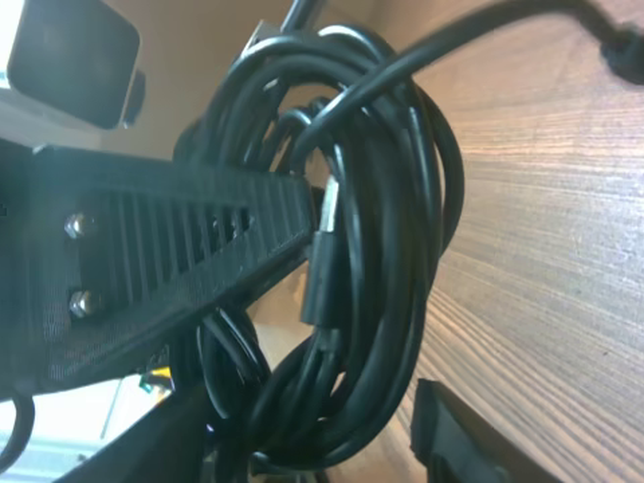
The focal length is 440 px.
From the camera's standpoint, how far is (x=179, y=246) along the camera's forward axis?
0.351 feet

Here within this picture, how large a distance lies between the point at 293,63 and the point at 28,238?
8.0cm

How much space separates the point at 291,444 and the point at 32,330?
69 mm

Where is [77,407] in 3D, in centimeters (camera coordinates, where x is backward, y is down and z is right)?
(-245.1, 94.7, -139.8)

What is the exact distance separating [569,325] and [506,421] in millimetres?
73

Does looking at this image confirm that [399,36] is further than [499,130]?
Yes

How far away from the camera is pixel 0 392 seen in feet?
0.354

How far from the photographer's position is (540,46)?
36.0cm

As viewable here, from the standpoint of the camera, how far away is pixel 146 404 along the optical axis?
8.305 feet

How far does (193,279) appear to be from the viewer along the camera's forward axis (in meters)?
0.106

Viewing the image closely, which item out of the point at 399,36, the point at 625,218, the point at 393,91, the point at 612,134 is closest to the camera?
the point at 393,91

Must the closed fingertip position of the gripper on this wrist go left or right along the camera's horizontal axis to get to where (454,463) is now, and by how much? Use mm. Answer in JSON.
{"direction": "right", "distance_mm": 23}

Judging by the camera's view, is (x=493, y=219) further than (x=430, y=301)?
No

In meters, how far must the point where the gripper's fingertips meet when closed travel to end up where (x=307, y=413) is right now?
0.013

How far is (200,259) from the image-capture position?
106mm

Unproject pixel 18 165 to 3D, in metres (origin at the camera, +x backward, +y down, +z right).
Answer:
(-0.112, -0.020, -0.080)

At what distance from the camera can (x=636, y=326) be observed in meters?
0.220

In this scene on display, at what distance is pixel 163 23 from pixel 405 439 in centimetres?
82.0

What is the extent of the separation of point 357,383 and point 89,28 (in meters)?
0.140

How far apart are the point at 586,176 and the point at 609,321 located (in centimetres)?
9.6

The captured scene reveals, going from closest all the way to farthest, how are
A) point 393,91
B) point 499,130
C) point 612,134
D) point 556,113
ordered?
point 393,91 < point 612,134 < point 556,113 < point 499,130

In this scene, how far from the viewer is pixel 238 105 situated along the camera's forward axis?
11.6 cm

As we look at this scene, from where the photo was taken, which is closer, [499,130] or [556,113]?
[556,113]

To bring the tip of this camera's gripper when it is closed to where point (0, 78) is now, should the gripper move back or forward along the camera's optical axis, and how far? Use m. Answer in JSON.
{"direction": "forward", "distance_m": 0.034}

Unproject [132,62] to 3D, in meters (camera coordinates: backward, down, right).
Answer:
(-0.156, -0.065, -0.069)

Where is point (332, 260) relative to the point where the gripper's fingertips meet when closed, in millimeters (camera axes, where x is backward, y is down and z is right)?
(-4, -30, 3)

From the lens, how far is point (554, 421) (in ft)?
0.801
